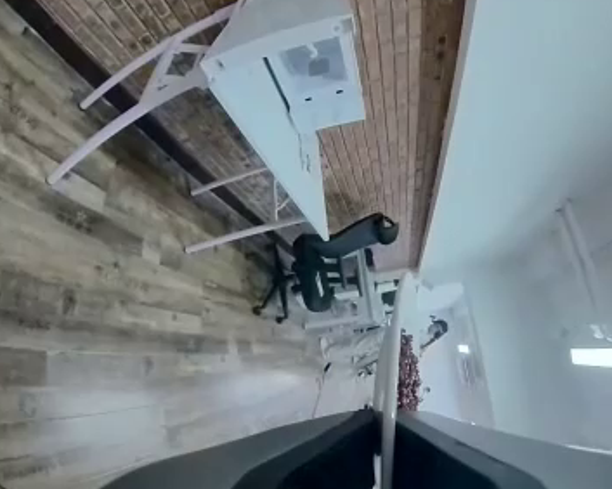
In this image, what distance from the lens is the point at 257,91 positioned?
2.152ft

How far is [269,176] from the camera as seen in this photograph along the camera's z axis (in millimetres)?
1628

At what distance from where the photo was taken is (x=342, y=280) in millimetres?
2037

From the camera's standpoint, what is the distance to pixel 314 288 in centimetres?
181.7

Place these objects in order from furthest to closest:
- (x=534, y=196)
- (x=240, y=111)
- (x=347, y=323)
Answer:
(x=347, y=323), (x=534, y=196), (x=240, y=111)

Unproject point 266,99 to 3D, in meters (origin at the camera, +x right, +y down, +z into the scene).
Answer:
(-0.121, -0.399, 0.715)

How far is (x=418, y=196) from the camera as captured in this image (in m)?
1.903

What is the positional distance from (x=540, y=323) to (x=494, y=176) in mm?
2488

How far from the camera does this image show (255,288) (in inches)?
75.95

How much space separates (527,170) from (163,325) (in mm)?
2224

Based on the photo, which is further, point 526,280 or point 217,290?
point 526,280

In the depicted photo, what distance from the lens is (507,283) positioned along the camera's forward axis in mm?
2827

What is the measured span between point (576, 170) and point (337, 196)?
5.805ft

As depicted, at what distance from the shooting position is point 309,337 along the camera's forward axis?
268.8 centimetres

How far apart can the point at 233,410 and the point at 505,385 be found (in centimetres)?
310.3

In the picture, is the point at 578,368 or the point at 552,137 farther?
the point at 578,368

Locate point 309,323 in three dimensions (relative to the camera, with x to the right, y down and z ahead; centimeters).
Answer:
(1.8, 80.4, 263.6)

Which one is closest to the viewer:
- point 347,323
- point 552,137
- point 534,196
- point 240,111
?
point 240,111

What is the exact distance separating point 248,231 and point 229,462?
3.969 ft

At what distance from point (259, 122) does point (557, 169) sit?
1887 millimetres

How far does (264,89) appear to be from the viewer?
0.715 m

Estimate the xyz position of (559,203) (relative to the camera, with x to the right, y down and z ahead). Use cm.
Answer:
(216.8, -45.8, 164.8)
